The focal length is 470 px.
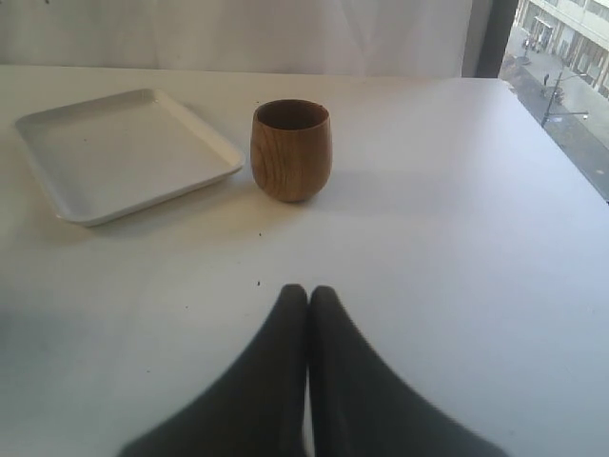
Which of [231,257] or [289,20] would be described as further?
[289,20]

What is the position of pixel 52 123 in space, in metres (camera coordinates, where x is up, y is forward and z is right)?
(0.099, 0.549, -0.290)

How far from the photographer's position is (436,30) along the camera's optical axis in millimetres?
689

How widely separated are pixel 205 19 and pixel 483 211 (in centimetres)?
48.6

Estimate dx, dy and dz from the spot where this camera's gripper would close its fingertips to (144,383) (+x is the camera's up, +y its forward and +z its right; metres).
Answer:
(-0.072, 0.167, -0.098)

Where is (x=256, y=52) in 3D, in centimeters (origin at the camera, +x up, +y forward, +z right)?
(23.7, 71.3, -7.1)

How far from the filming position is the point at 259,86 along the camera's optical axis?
26.75 inches

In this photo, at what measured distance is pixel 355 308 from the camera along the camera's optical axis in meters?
0.338

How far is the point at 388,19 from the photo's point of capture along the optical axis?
26.87 inches

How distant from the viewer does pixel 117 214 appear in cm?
40.5

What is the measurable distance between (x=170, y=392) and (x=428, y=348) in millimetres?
166

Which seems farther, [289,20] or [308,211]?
[289,20]

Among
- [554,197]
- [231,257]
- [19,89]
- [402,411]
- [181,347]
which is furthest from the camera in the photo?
[19,89]

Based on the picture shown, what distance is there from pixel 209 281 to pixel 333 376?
29.3 centimetres

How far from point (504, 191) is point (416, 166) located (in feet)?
0.300

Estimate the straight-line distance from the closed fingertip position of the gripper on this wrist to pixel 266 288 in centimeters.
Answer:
23.5

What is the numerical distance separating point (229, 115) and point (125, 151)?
0.145 meters

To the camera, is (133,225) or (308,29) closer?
(133,225)

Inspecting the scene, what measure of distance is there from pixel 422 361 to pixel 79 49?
67.6 centimetres

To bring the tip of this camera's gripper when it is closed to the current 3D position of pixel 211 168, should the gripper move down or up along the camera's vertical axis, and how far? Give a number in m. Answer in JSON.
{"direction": "up", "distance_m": 0.075}

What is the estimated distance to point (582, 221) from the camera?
43.1cm

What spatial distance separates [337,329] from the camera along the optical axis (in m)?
0.094

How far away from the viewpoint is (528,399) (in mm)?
284

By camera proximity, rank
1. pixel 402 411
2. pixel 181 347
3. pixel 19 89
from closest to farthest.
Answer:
pixel 402 411 → pixel 181 347 → pixel 19 89

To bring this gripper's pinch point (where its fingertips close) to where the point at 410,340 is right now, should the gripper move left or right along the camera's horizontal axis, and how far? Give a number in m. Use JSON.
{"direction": "right", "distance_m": 0.071}

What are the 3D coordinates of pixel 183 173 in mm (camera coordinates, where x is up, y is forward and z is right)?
(36, 474, -121)

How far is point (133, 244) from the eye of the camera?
39.1 cm
